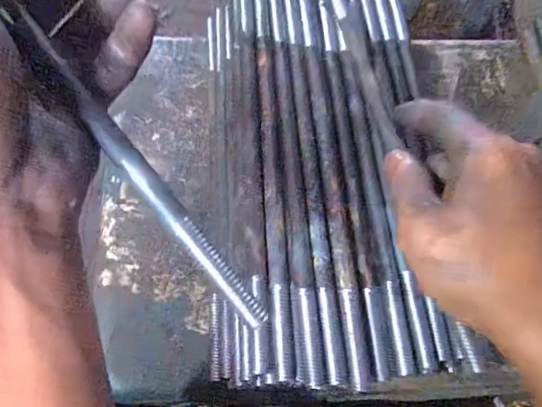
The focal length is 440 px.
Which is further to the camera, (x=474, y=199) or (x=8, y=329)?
(x=474, y=199)

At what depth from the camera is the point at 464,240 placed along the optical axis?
0.205 m

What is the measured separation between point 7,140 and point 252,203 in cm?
16.4

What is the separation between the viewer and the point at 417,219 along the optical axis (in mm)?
216

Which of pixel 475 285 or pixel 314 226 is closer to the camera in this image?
pixel 475 285

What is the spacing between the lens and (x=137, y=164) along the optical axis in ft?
0.599

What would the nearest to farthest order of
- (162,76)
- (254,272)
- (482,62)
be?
(254,272) < (162,76) < (482,62)

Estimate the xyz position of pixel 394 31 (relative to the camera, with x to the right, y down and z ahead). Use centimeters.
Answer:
(10.0, -13.8, 37.8)

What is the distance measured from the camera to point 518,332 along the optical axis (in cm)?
19.6

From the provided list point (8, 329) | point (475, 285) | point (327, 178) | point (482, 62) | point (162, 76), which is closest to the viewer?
point (8, 329)

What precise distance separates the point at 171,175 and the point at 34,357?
210 millimetres

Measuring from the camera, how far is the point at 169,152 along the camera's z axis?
360 millimetres

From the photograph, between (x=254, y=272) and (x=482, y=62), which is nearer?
(x=254, y=272)

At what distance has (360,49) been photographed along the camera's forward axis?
0.370m

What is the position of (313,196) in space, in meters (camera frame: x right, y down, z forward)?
(0.028, -0.004, 0.294)

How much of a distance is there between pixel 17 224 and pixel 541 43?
45.4cm

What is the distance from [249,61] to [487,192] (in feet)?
0.676

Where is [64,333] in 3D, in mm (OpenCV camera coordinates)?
(-81, 51, 166)

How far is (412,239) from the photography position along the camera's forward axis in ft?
0.710

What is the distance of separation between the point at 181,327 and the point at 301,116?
17.1 centimetres

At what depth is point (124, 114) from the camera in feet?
1.210

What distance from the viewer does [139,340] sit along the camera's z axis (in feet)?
0.956

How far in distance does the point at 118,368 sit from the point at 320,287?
14.4cm
